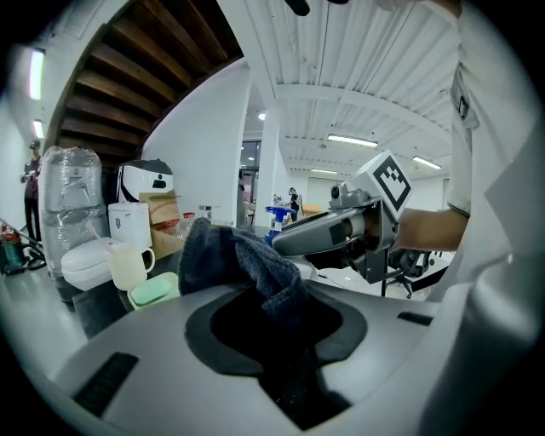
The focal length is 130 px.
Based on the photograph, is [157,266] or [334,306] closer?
[334,306]

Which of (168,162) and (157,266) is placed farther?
(168,162)

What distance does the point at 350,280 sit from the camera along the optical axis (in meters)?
1.799

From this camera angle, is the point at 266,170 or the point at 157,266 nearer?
the point at 157,266

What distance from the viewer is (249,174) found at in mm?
6427

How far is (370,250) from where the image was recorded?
124 mm

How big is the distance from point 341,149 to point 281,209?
14.441ft

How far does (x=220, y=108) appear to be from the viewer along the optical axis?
109.2 cm

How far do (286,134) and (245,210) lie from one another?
2.448 meters

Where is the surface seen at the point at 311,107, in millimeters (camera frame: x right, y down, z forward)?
(725, -2044, 1910)

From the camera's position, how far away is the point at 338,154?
12.584 ft

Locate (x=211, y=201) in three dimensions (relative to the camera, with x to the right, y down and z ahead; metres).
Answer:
(-0.618, -0.161, 1.233)

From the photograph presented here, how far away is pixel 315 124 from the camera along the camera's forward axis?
2447 millimetres

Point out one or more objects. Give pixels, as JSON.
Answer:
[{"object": "dark grey cloth", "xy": [239, 256]}]

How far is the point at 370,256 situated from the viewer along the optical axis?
0.420 feet

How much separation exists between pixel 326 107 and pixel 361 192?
2.760 m

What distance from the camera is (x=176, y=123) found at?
3.818 feet

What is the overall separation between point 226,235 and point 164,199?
1.194 m
